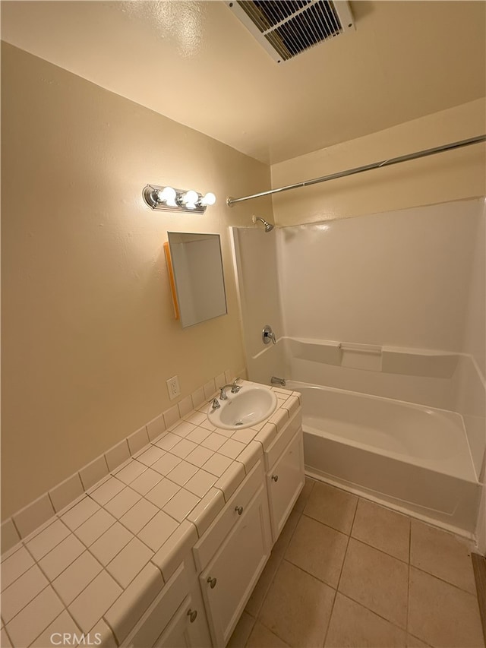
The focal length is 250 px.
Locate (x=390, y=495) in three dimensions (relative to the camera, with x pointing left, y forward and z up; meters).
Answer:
(-0.94, 1.61, -1.09)

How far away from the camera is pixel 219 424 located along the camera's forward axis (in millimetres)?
1296

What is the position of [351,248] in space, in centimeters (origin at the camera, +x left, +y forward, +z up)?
(-85, 199, 59)

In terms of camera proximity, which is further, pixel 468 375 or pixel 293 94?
pixel 468 375

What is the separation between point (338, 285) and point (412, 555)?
1738 millimetres

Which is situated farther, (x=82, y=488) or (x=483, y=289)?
(x=483, y=289)

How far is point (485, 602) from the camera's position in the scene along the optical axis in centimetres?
114

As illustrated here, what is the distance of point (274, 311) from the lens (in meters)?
2.30

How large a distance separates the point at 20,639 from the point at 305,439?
1.57m

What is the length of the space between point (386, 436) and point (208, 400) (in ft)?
4.91

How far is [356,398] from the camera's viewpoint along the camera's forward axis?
221 centimetres

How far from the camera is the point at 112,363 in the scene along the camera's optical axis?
1.09 m

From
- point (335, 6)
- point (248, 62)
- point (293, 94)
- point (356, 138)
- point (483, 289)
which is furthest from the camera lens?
point (356, 138)

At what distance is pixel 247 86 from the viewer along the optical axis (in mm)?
1122

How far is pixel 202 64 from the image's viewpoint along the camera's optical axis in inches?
38.2

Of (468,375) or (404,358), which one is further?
(404,358)

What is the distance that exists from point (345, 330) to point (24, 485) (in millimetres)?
2135

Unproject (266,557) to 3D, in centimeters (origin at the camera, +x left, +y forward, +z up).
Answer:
(-12, 125, -115)

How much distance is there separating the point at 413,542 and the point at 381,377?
1.05 metres

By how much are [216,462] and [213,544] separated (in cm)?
26

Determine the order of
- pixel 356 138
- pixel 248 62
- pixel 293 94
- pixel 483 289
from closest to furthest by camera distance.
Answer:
pixel 248 62
pixel 293 94
pixel 483 289
pixel 356 138

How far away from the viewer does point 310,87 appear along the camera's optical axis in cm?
118

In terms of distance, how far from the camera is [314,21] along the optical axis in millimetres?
840
